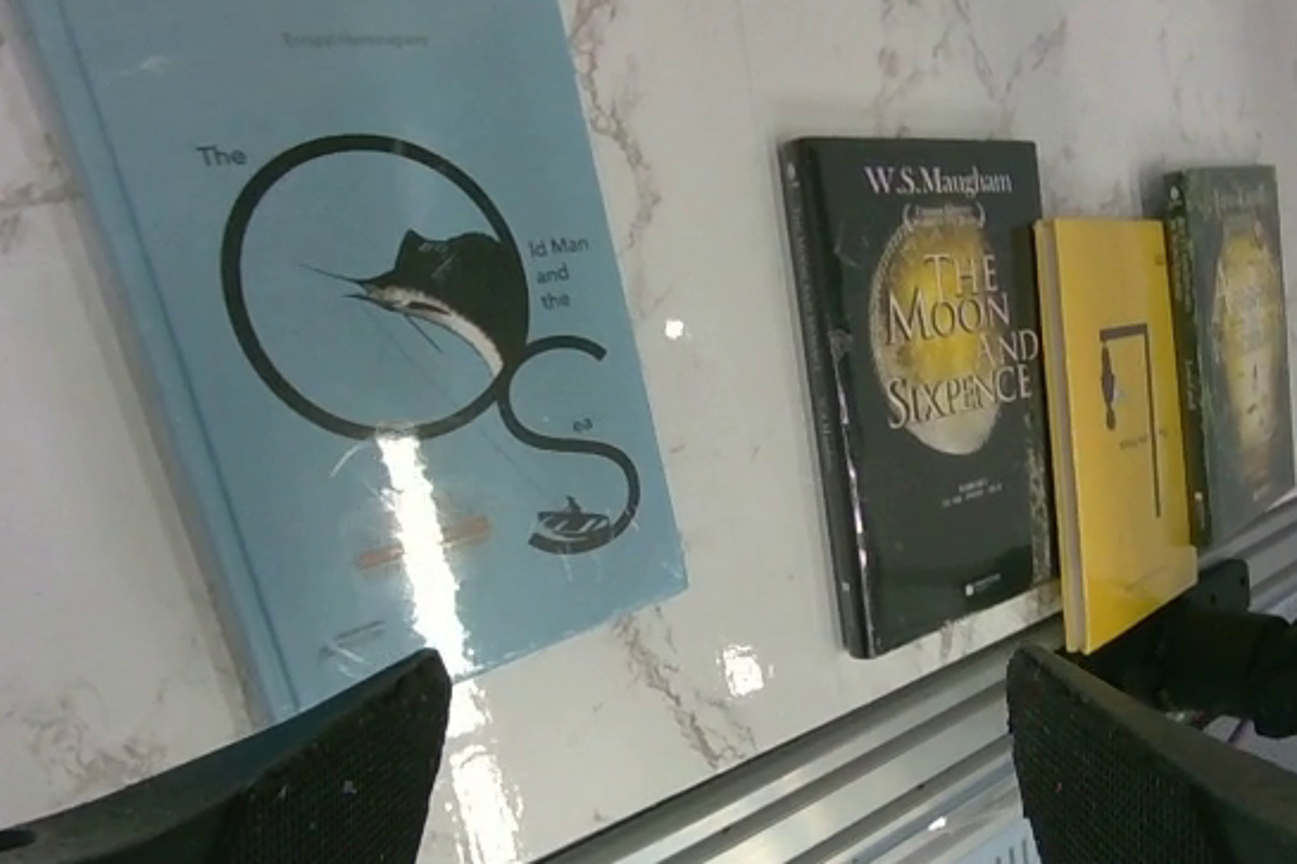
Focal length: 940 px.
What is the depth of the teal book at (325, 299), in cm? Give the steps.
Actual span ≈ 14.8 cm
Endpoints: (136, 347), (607, 229)
Span in pixels = √((607 - 136)² + (347 - 229)²) = 486 px
Distance = focal length · actual span / span in pixels = 940 · 14.8 / 486 = 28.6 cm
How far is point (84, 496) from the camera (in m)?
0.249
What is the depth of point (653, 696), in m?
0.361
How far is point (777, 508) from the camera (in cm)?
39.1
